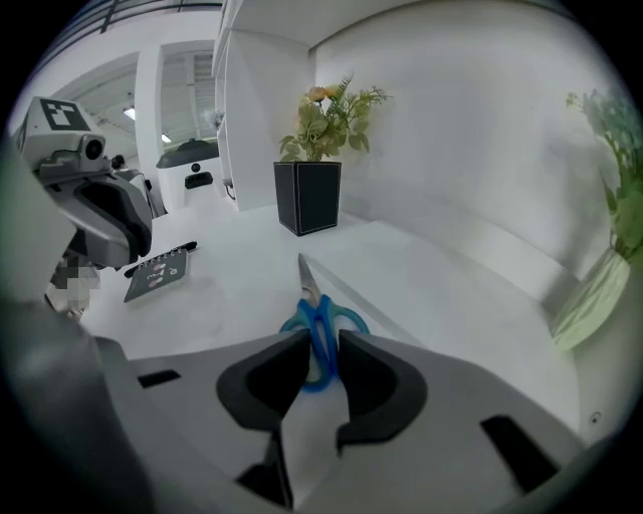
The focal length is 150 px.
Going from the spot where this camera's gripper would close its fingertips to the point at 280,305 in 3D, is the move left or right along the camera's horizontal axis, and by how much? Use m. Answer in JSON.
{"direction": "left", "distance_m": 0.036}

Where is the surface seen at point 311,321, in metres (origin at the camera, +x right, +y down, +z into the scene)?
(-0.012, 0.055, 0.123)

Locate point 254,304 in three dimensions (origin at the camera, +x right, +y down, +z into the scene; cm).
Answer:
(-7.0, 4.7, 13.8)

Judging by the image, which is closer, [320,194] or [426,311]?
[426,311]

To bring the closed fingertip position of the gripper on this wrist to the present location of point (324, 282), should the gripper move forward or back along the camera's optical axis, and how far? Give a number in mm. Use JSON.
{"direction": "forward", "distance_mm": 57}

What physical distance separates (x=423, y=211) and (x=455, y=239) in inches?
2.91

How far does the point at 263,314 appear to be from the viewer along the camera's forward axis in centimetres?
12.9

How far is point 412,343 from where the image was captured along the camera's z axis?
0.322ft

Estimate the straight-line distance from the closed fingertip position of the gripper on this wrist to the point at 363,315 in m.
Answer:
0.05

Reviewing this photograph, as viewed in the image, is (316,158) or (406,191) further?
(316,158)

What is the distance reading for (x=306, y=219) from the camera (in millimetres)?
248

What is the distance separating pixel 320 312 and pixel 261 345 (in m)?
0.06

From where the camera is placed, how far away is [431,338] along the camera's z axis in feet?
0.32

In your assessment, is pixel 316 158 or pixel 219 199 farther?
pixel 219 199

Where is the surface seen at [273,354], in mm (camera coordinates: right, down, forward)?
(-26, 49, 66)

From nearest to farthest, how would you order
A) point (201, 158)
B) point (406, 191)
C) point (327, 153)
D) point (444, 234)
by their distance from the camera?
point (444, 234) < point (406, 191) < point (327, 153) < point (201, 158)

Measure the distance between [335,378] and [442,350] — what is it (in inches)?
3.31

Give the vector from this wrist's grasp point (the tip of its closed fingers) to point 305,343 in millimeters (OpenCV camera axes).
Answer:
(-7, 6, -11)

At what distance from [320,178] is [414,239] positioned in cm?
18.3

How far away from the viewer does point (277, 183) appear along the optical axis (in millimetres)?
249

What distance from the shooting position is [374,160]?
28.0 centimetres

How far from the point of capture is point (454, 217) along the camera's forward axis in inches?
7.81

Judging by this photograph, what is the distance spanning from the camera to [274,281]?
6.50 inches

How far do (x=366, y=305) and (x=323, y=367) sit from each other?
64 millimetres

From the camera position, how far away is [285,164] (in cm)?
20.6

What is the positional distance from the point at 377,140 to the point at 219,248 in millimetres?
360

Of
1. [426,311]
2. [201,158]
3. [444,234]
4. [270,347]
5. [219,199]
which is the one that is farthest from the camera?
[201,158]
